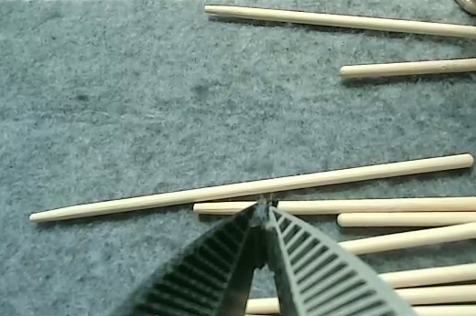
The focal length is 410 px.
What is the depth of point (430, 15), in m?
0.204
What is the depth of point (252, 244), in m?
0.119
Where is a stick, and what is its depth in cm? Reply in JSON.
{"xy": [252, 188], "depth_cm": 17.5}
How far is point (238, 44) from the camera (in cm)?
21.3
